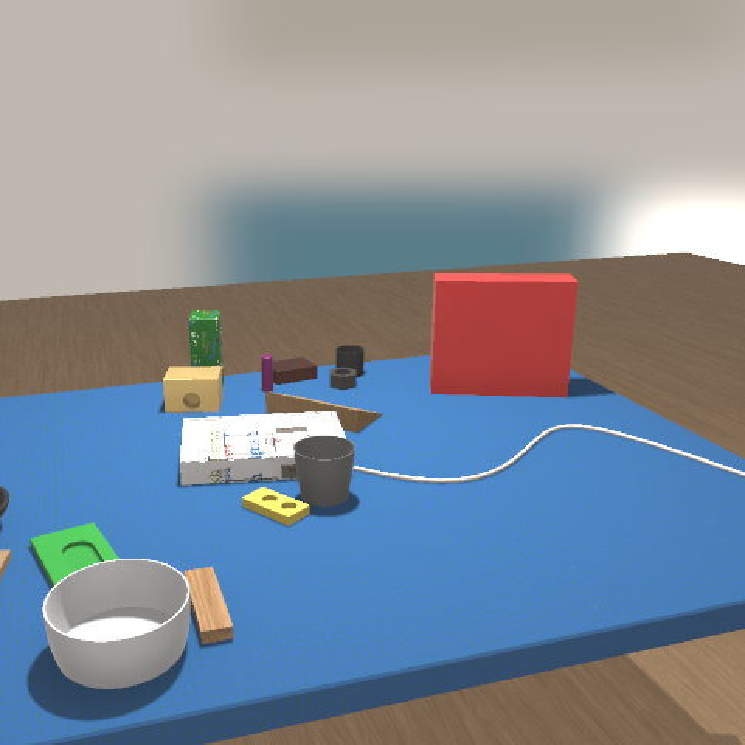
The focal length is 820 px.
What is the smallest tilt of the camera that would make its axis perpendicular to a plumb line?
18 degrees.
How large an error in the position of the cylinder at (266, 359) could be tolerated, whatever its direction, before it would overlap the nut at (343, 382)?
82 mm.
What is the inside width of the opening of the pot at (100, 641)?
105 mm.
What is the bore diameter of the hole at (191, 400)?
24 mm.
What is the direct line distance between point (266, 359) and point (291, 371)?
63 mm.
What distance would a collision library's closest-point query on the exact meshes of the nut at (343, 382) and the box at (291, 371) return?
26 mm.
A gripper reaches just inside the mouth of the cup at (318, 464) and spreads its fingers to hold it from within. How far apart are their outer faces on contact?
63 mm.
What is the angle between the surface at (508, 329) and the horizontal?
90 degrees.
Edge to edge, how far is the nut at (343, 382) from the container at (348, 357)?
10 mm.
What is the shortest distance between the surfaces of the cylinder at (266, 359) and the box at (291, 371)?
17 mm.
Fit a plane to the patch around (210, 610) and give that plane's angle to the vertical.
90 degrees.
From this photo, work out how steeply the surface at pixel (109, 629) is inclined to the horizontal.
0 degrees.
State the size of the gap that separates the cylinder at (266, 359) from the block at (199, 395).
61 mm.
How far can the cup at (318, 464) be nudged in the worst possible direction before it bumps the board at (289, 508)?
15 mm.
